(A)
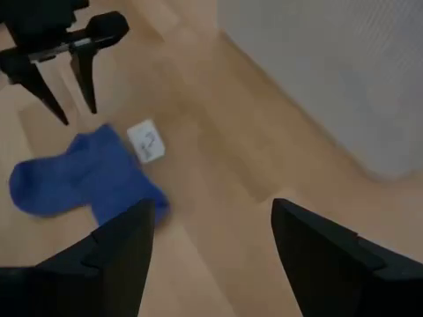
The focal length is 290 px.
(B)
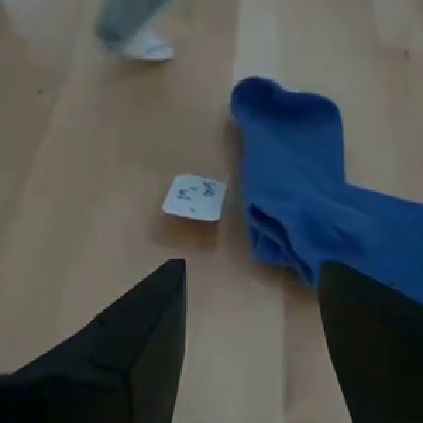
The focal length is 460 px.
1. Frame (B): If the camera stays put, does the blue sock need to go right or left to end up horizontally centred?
Left
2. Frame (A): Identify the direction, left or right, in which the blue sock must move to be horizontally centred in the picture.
Right
